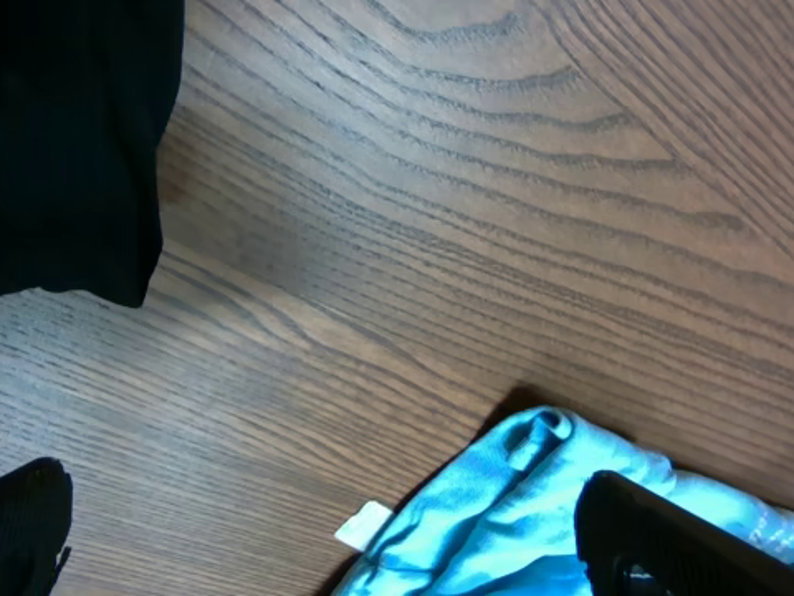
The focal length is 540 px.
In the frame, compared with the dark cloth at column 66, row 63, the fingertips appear lower.
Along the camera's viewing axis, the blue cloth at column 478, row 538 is 252 millimetres out.
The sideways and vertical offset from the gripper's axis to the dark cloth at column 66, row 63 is 49 millimetres to the left and 68 millimetres up.
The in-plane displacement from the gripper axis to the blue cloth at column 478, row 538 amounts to 72 millimetres to the right and 140 millimetres down.
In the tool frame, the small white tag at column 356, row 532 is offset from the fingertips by 14 millimetres to the right, 141 millimetres down and 110 millimetres forward.
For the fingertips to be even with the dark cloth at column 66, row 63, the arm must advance 40 millimetres.
